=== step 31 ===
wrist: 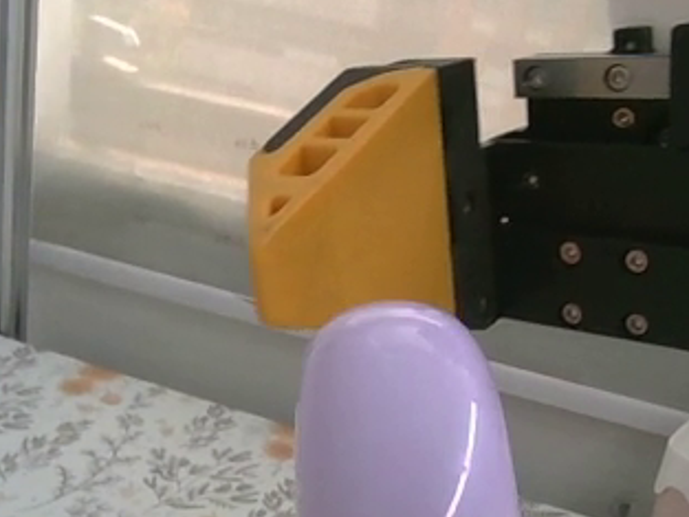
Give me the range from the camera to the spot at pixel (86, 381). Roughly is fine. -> approximately 806mm
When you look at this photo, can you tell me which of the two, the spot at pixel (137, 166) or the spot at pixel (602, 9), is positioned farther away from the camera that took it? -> the spot at pixel (137, 166)
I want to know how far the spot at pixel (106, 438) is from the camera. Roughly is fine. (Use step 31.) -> approximately 714mm
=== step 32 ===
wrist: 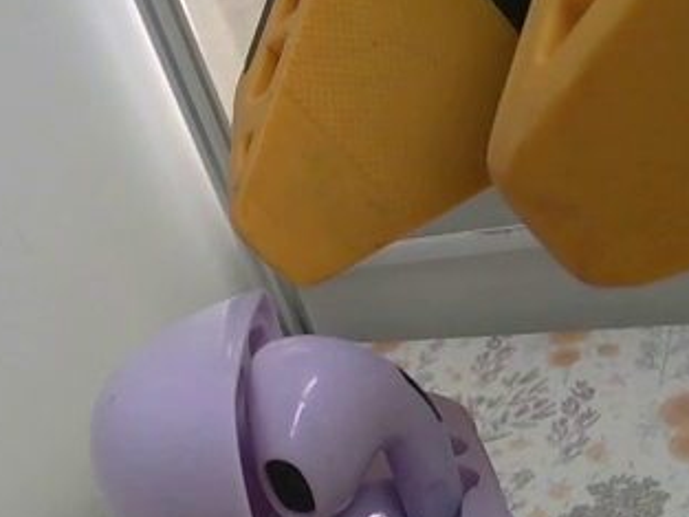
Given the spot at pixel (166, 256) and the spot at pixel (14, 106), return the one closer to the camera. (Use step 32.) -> the spot at pixel (14, 106)
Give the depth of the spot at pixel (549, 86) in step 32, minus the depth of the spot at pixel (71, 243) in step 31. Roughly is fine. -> -883mm
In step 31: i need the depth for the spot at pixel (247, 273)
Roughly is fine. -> approximately 887mm
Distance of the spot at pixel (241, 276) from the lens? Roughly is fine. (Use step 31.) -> approximately 892mm
